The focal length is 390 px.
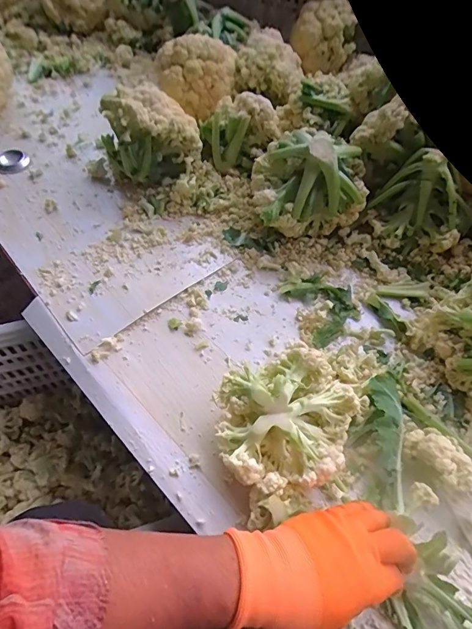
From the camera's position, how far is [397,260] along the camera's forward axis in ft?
1.963

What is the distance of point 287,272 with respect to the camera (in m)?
0.593

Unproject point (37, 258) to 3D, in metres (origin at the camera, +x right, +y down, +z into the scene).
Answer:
(-0.308, -0.087, 0.604)

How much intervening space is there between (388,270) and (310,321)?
153mm

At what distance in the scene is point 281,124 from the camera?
65.4cm

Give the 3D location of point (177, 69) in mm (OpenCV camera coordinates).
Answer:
(-101, -425, 675)

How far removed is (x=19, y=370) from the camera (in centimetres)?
69.8

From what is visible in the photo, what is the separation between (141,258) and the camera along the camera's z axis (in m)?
0.606

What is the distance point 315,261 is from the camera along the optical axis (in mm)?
609

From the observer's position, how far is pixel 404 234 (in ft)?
1.949

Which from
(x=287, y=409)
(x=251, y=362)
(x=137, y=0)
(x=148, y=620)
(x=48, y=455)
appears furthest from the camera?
(x=137, y=0)

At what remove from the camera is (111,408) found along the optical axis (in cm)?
47.8

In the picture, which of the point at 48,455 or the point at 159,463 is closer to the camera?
the point at 159,463

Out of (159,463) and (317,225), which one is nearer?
(159,463)

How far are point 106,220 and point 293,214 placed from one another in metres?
0.307

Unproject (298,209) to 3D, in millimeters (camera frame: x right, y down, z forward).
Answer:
(90, -151, 562)

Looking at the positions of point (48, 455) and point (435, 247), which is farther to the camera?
point (48, 455)

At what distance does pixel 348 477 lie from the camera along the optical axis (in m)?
0.439

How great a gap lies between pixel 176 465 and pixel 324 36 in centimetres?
78.5

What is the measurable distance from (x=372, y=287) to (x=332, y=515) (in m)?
0.343

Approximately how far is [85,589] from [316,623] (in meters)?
0.164

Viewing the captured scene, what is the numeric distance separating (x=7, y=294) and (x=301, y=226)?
2.219 ft

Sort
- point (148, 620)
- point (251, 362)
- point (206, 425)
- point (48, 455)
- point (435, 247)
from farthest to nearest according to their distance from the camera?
point (48, 455) → point (435, 247) → point (251, 362) → point (206, 425) → point (148, 620)
